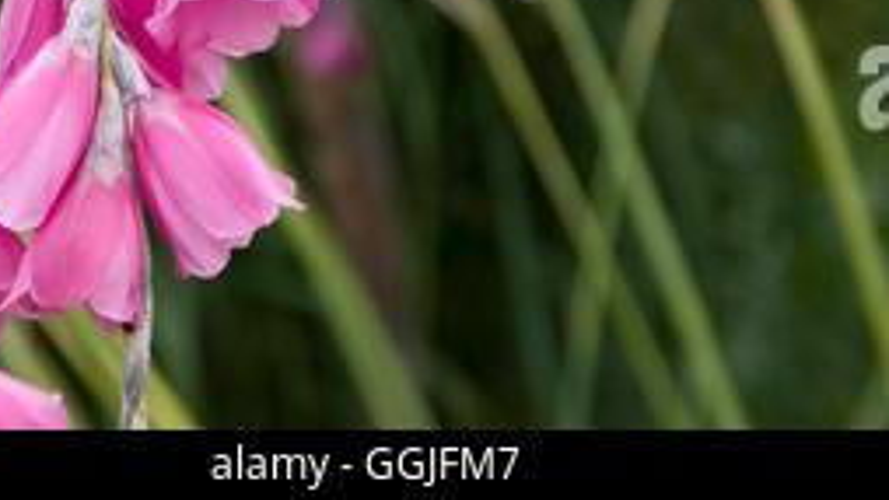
how far is it the drooping flower located at column 92, row 236 to the spot at pixel column 43, row 68 -> 0.029 meters
In this photo, does the drooping flower located at column 92, row 236 lie less than 0.6 meters from the point the shot was taken from? Reply YES or NO. -> NO
How far away does the spot at pixel column 155, row 180 sit from the point where this was shot? -> 0.719 meters
Could you estimate how far the spot at pixel column 43, row 68 is from the camera? -> 0.716 meters
From where this photo was taken, how far away is the spot at pixel column 89, row 225? -> 0.708 meters
